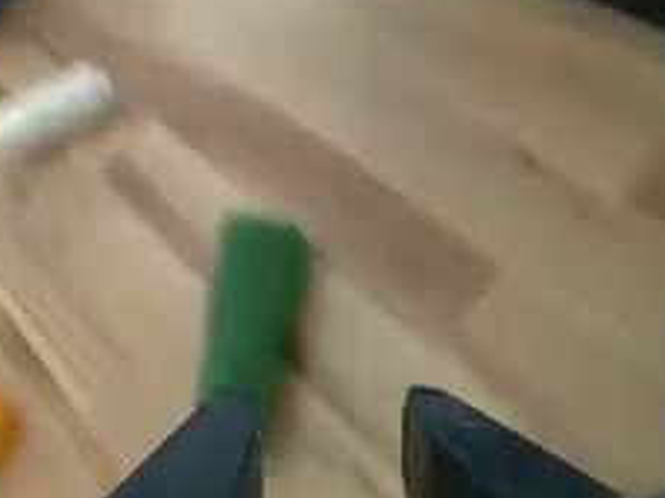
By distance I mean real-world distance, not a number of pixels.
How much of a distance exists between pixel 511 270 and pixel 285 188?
0.403ft

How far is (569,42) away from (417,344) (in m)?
0.142

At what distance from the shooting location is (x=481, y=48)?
1.411ft

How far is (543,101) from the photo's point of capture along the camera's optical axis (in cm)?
40.2

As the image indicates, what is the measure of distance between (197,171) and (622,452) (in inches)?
9.94

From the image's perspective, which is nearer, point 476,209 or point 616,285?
point 616,285

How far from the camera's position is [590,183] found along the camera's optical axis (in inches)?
14.81

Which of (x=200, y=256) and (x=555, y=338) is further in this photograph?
(x=200, y=256)

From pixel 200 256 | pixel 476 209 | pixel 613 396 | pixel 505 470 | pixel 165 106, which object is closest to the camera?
pixel 505 470

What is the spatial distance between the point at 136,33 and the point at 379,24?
0.167m

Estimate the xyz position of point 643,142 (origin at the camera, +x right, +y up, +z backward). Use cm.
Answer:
(11.7, 4.1, -37.3)

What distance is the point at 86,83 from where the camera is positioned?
0.530 metres

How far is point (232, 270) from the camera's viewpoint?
0.407 metres

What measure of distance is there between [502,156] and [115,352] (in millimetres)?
205

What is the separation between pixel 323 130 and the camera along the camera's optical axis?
1.492 feet

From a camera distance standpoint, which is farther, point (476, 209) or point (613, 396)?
point (476, 209)

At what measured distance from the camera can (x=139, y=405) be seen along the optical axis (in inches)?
17.31

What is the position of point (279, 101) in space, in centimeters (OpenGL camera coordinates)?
(-2.7, 7.4, -47.7)

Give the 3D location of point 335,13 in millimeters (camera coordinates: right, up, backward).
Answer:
(0, 119, -484)

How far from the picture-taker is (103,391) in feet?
1.488

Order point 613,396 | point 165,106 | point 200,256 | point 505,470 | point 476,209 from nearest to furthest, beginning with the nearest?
point 505,470 → point 613,396 → point 476,209 → point 200,256 → point 165,106

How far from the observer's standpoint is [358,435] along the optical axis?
37.9 cm

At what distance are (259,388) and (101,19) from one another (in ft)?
0.983
